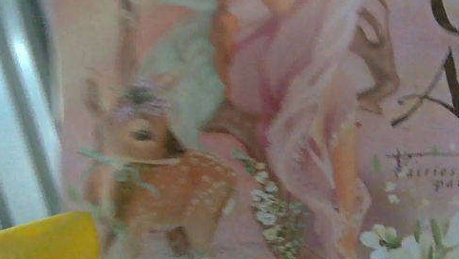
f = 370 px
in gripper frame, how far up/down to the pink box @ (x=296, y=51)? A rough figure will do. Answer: It's 3 centimetres up in the gripper's frame.
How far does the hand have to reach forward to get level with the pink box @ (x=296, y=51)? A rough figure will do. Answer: Close to 5 centimetres.
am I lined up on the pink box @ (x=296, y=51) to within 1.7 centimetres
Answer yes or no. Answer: No.
